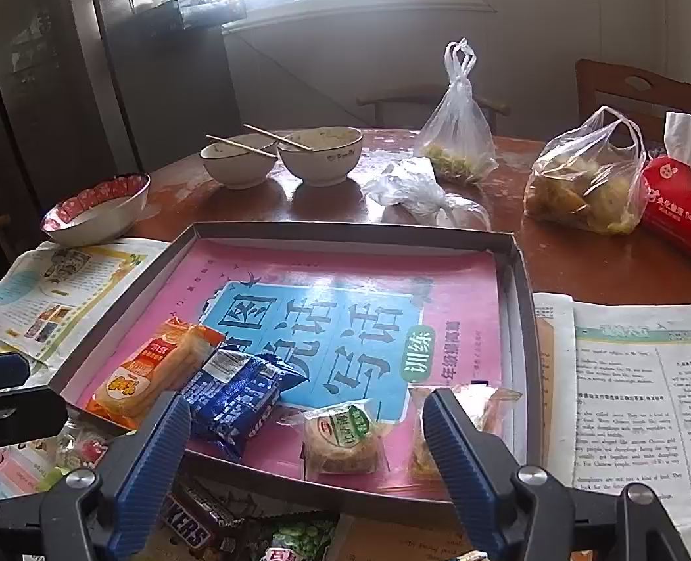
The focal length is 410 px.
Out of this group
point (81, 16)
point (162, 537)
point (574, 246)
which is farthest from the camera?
point (81, 16)

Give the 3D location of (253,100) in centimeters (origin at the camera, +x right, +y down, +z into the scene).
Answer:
(-32.2, -65.5, 133.7)

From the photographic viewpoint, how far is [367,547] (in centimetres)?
16.9

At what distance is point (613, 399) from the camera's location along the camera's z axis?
8.64 inches

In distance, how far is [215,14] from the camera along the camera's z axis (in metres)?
0.92

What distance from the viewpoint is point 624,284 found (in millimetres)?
308

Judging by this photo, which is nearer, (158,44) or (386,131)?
(386,131)

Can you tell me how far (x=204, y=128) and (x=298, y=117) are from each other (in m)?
0.35

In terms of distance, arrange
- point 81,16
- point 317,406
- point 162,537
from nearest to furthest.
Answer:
point 162,537 → point 317,406 → point 81,16

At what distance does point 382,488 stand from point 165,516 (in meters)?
0.11

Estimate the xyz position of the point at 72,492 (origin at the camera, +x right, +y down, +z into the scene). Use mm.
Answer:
(-55, 44, 61)

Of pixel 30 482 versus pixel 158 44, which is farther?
pixel 158 44

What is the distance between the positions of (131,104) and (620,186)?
1.04 m

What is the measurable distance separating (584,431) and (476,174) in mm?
348

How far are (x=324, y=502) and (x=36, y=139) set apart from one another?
1.23 meters

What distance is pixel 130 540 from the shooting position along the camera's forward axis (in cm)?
6.1

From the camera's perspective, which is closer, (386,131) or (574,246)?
(574,246)

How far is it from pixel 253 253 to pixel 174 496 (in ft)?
0.80

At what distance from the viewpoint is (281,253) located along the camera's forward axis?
0.37m

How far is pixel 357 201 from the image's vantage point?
0.48m

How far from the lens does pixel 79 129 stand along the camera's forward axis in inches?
31.86

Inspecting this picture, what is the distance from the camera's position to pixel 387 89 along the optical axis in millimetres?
1224

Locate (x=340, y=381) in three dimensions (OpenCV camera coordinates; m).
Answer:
(-0.003, 0.063, 0.248)
